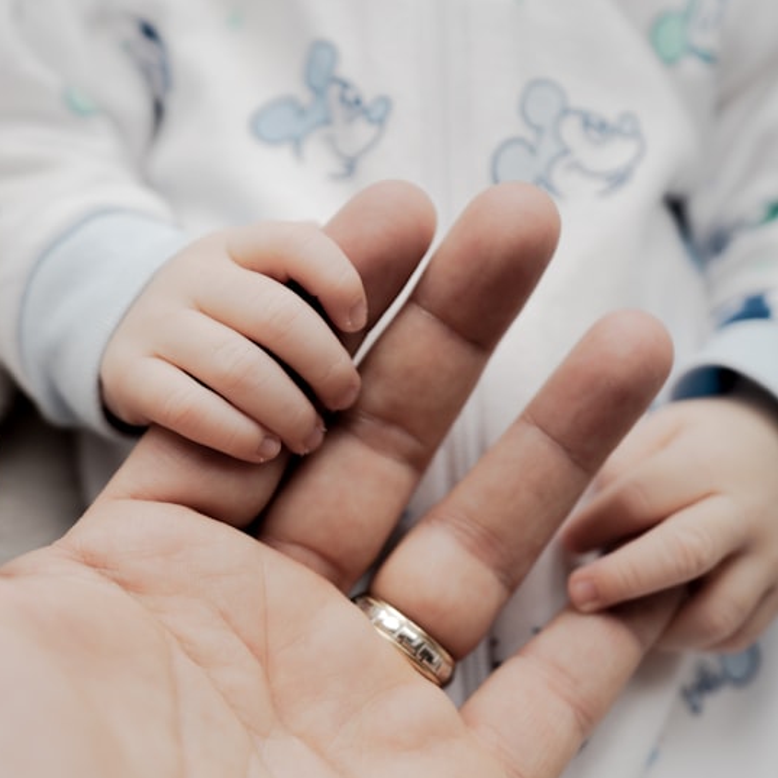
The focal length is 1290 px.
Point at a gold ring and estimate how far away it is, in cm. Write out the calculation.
Position in the image: (409, 639)
Edge pixels: (355, 596), (451, 678)
Size in the image = sqrt((451 - 355)**2 + (678 - 596)**2) = 126 px
Actual size ~ 2.1 cm
Depth = focal length * actual size / size in the image = 1290 * 2.1 / 126 = 21.5 cm
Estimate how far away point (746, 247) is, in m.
0.275
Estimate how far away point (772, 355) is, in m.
0.247
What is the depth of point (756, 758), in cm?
24.8
